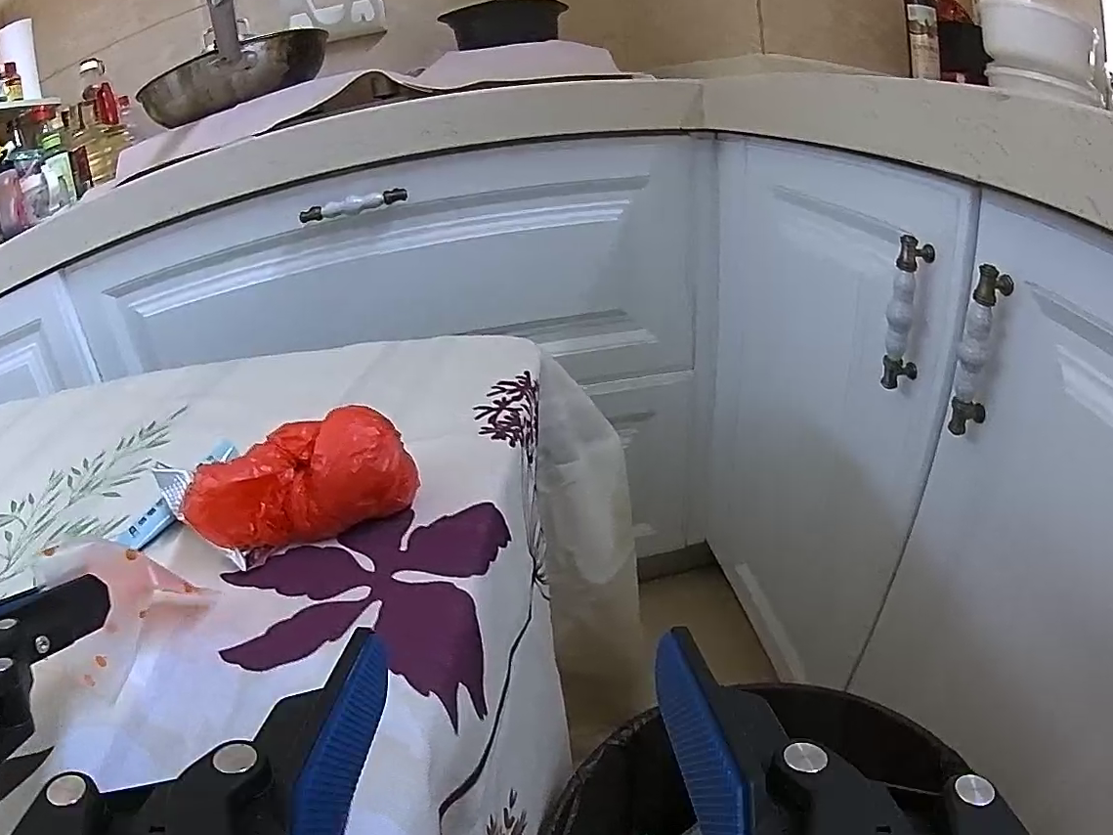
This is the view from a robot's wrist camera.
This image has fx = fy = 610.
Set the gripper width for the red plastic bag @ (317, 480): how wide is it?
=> 1.8 in
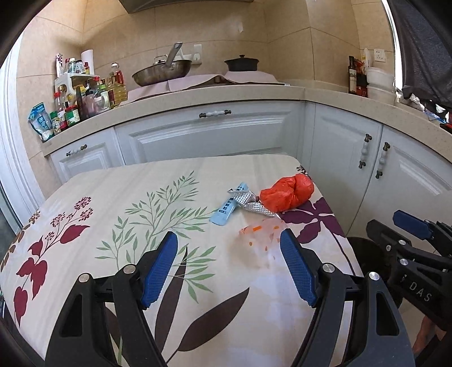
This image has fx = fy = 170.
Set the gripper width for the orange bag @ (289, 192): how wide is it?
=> 1.8 in
